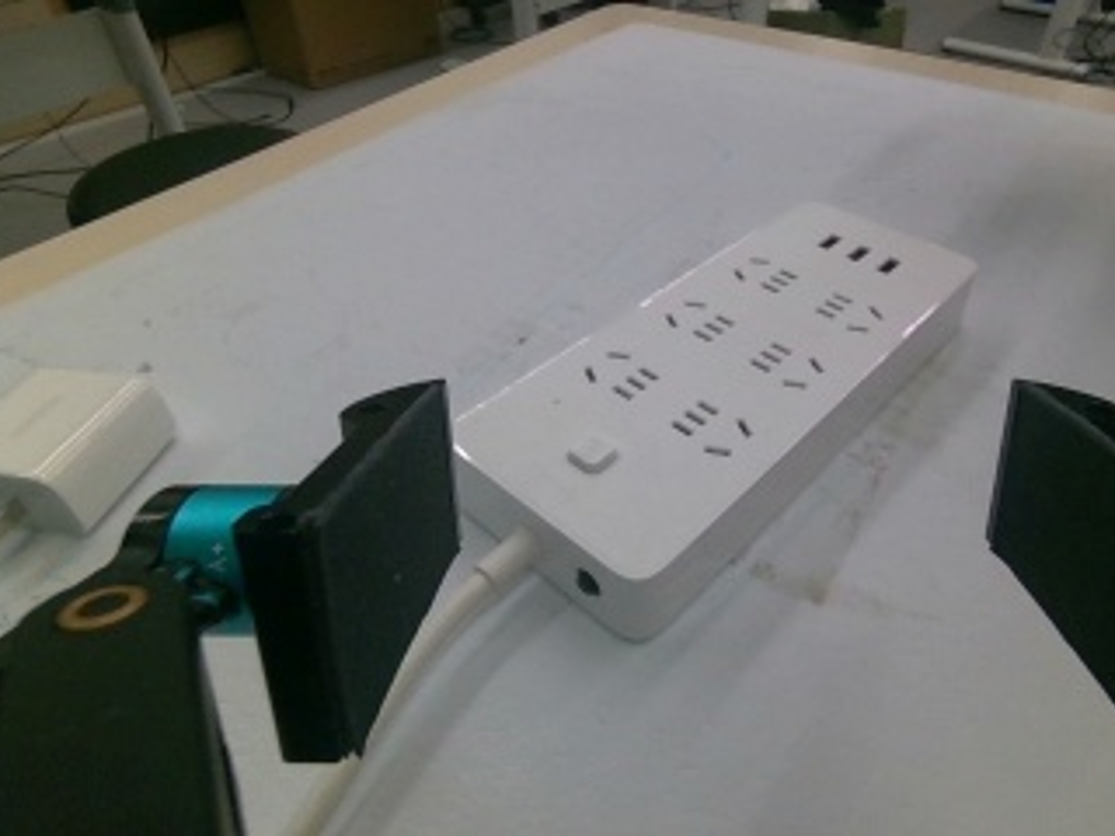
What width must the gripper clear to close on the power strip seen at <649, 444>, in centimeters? 9.0 centimeters.
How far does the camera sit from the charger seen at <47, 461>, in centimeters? 22.4 centimeters.
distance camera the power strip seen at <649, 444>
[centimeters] 23.2 centimeters.
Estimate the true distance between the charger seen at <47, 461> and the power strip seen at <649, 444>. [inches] 7.1 inches.
